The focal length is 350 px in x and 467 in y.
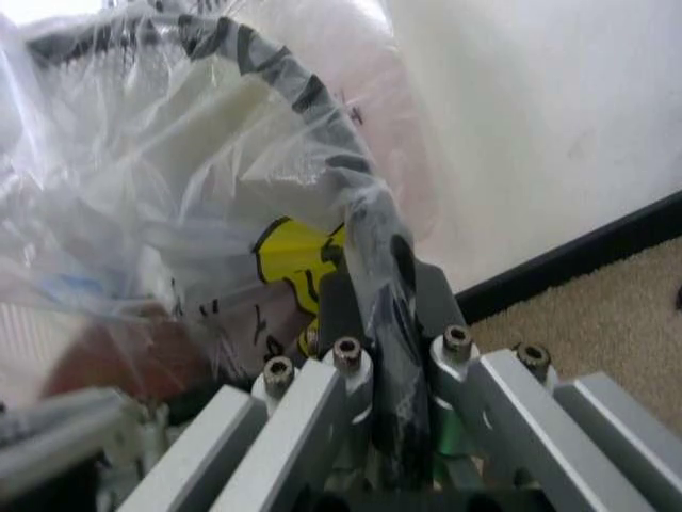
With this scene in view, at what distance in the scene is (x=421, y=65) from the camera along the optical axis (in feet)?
1.228

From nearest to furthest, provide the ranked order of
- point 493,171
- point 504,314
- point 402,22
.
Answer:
point 402,22 < point 493,171 < point 504,314

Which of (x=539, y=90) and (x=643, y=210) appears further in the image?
(x=643, y=210)

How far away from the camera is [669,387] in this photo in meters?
0.372

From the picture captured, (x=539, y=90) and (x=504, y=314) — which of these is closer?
(x=539, y=90)

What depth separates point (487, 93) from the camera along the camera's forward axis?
1.272ft

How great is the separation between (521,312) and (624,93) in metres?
0.239

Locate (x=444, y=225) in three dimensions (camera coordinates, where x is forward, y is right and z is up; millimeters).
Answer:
(454, 142, 34)

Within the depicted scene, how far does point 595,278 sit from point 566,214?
0.305 feet

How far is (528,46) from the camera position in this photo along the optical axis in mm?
369

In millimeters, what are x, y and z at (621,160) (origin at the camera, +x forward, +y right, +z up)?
(423, 354, 93)

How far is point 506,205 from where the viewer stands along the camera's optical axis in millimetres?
444

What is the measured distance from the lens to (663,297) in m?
0.428

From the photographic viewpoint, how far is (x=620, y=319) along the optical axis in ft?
1.431

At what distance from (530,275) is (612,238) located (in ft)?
0.365

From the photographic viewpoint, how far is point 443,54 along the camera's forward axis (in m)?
0.370

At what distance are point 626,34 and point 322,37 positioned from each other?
1.081ft

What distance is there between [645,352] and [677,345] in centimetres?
3.0

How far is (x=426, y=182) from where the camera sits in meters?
0.422

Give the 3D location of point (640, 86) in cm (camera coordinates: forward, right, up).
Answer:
(38.9, 34.6, 14.8)

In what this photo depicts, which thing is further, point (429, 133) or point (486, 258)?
point (486, 258)

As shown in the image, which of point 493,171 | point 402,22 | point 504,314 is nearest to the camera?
point 402,22

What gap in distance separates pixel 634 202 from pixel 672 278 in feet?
0.278
